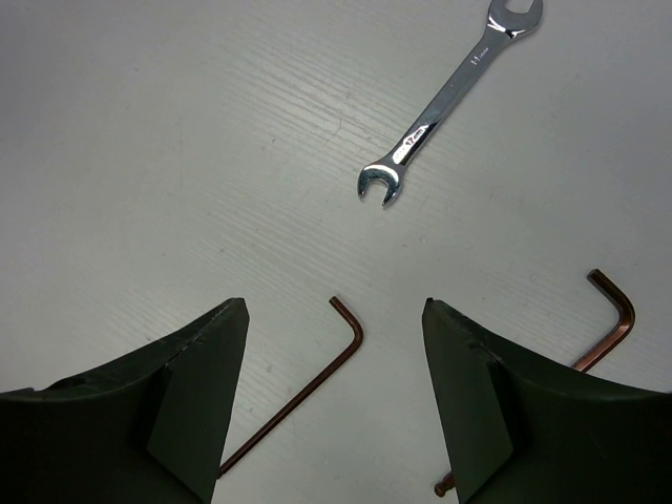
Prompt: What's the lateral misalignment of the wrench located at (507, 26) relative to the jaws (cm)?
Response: right by 9.8 cm

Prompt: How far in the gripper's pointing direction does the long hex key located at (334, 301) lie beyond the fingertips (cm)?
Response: approximately 5.1 cm

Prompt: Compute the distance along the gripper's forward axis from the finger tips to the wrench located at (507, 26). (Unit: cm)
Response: approximately 16.7 cm

